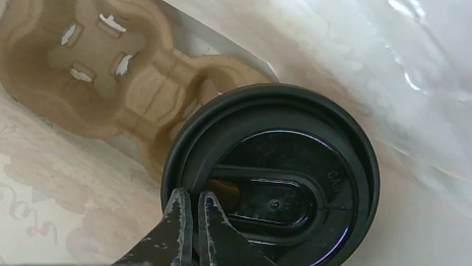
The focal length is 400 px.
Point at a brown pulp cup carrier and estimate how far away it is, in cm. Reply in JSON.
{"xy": [86, 55], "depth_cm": 29.1}
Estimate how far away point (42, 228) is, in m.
0.164
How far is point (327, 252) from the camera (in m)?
0.156
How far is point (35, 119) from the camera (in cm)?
25.6
